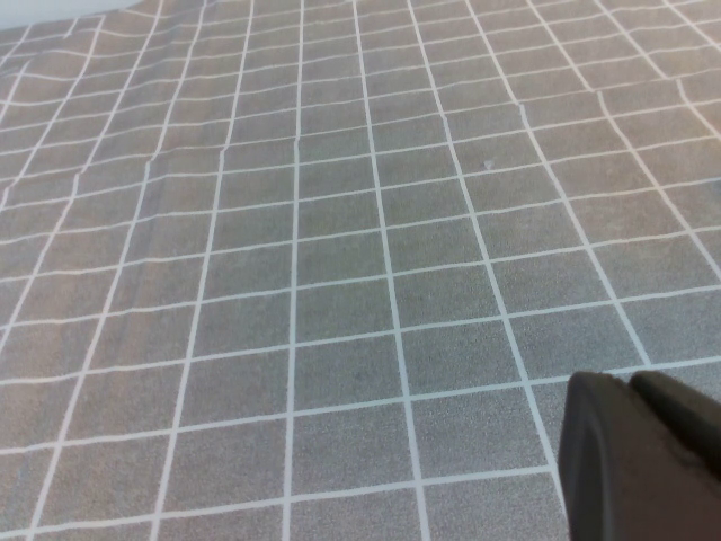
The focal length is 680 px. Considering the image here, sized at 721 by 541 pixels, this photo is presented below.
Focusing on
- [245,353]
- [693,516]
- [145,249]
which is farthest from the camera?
[145,249]

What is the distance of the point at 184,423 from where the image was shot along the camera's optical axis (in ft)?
0.922

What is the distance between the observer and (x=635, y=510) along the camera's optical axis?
2.95 inches

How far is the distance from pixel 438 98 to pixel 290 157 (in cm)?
11.5

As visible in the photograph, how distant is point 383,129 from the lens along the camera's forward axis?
1.461ft

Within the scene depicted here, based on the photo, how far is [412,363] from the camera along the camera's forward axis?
291mm

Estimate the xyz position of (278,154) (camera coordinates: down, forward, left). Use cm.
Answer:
(-8.3, 43.5, 4.9)

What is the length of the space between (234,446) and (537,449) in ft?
0.380

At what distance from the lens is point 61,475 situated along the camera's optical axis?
0.269 metres

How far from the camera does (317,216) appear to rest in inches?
14.94

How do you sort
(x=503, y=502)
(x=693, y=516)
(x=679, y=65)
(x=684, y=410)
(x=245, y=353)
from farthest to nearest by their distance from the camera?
(x=679, y=65) → (x=245, y=353) → (x=503, y=502) → (x=684, y=410) → (x=693, y=516)

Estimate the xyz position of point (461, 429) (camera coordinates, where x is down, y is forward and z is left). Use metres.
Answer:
(0.056, 0.264, -0.040)

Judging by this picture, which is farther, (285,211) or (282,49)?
(282,49)

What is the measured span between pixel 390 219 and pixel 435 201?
0.094 ft

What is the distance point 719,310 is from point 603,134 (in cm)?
15.3

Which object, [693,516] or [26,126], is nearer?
[693,516]

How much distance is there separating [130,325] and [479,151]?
0.734 ft

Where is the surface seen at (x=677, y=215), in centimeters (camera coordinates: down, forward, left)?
(-3.5, 34.5, -16.1)

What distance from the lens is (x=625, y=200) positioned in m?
0.360

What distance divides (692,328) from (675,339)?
0.035 feet

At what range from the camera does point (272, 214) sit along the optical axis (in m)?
0.386

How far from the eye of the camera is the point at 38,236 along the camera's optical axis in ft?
1.303
